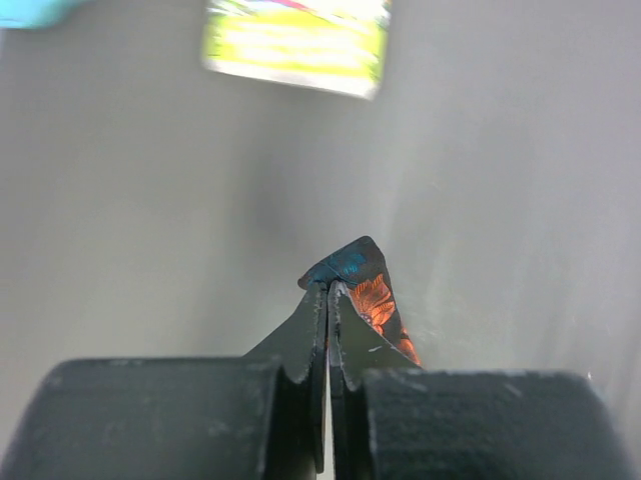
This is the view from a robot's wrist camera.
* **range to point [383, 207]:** 14 in
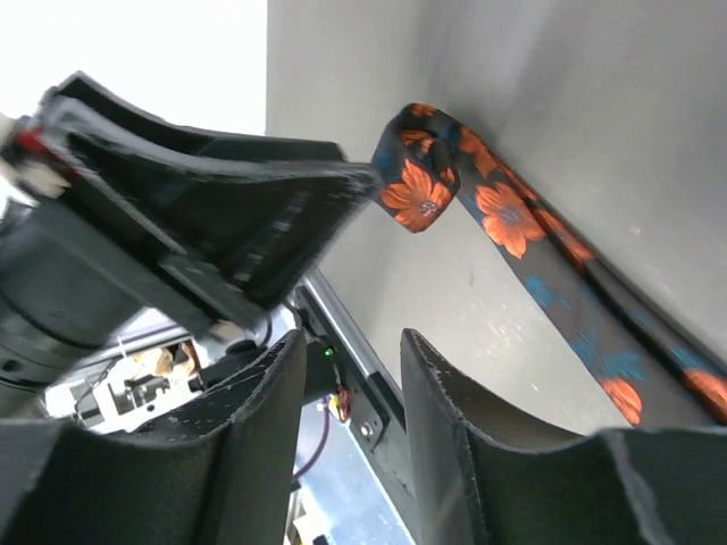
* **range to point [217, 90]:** 21 in
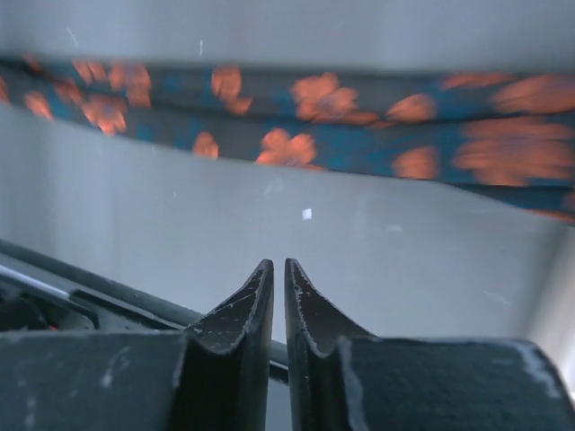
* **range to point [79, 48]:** 12 in
